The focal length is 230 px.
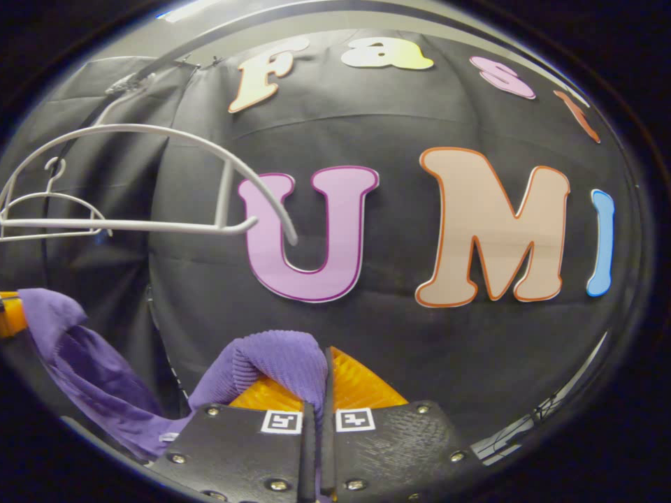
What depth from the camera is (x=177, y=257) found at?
0.467 m

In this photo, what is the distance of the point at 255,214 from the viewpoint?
1.491 feet

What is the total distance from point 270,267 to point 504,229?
459mm

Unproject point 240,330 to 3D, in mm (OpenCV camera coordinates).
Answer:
(-212, 202, 444)

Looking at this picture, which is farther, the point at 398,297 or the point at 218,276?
the point at 218,276

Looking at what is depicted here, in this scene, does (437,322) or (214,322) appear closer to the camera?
(437,322)

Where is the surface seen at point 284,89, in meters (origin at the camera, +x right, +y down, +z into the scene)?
(-0.120, -0.480, 0.419)

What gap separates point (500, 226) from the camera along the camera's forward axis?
305mm

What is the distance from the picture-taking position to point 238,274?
45.0 centimetres

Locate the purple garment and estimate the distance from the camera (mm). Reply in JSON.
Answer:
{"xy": [274, 356], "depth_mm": 96}

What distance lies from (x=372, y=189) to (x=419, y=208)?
3.61 inches

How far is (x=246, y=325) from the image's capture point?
0.443 metres

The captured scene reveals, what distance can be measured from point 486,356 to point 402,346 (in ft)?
0.640

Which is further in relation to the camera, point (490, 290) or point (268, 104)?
point (268, 104)

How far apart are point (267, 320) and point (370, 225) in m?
0.305

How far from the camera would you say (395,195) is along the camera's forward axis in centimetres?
37.2

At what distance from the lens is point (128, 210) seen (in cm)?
40.5

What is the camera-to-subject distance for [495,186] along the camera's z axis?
0.297m
